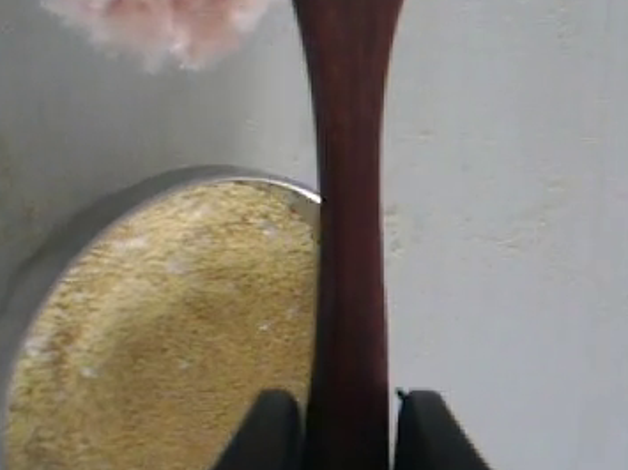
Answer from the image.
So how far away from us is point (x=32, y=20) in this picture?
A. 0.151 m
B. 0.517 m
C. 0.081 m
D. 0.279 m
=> D. 0.279 m
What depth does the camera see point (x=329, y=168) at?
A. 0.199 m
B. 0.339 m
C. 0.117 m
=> C. 0.117 m
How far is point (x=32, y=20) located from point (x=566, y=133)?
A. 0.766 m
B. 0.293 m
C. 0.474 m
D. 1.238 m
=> B. 0.293 m
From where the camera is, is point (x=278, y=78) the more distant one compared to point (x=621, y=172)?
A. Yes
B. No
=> B. No
